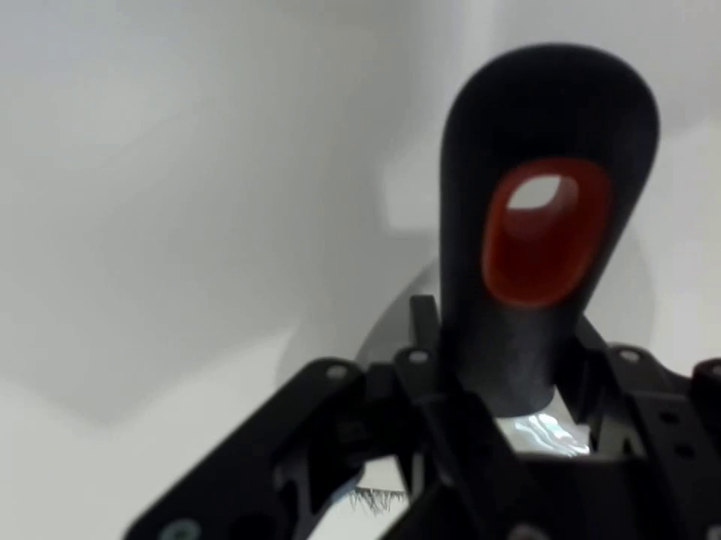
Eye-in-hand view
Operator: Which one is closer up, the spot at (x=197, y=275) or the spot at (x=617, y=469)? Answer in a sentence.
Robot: The spot at (x=617, y=469) is the nearer one.
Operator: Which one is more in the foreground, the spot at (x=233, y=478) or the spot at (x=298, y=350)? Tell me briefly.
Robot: The spot at (x=233, y=478).
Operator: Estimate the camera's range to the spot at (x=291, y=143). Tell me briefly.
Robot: Maybe 23.9 cm.
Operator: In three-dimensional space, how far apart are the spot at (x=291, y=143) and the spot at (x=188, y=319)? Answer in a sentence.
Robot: My estimate is 11.5 cm.
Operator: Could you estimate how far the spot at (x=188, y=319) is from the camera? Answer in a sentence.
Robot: I'd say 29.4 cm.
